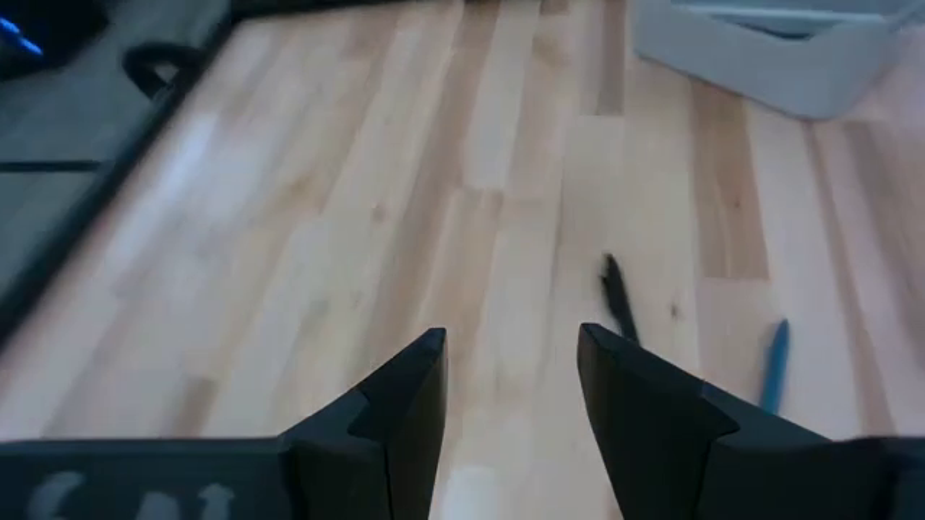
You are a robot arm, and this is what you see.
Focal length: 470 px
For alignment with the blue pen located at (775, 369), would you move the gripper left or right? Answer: right
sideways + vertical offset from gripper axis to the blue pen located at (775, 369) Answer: right by 16.0 cm, down by 8.7 cm
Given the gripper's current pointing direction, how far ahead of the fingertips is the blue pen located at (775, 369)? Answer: 12.5 cm
